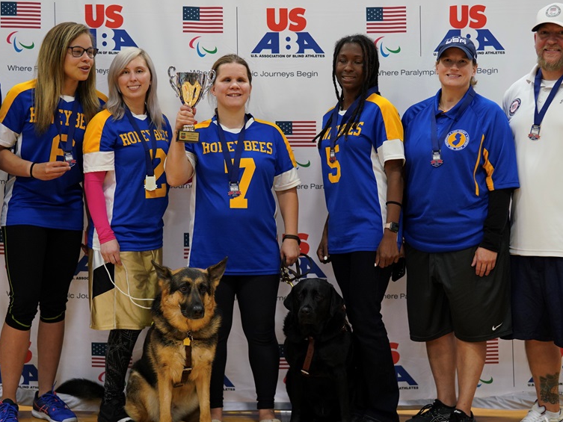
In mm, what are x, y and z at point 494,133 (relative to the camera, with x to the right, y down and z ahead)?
(1046, -382, 3248)

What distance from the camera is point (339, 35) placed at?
3.99m

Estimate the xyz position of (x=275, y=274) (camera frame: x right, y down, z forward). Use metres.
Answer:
(-0.03, 0.33, 3.40)

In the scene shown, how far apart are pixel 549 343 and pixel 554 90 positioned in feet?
4.20

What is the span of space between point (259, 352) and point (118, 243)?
3.11 ft

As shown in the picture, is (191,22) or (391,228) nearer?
(391,228)

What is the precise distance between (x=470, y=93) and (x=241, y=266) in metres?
1.46

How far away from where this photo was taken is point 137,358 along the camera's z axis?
393 cm

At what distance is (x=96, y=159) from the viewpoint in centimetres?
339

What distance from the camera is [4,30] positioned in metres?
3.91

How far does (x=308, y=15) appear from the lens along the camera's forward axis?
157 inches

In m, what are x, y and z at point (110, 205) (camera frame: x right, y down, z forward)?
(-0.92, -0.03, 3.48)

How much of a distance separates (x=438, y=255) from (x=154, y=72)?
5.95ft

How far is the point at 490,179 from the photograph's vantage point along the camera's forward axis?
10.7ft

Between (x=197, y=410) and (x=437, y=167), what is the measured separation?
180cm

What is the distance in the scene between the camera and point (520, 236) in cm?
326

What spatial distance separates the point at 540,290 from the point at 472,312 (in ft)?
1.12

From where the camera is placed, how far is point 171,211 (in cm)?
396

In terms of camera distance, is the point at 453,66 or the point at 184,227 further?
the point at 184,227

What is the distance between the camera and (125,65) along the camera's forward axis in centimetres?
349

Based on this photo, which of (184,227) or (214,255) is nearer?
(214,255)
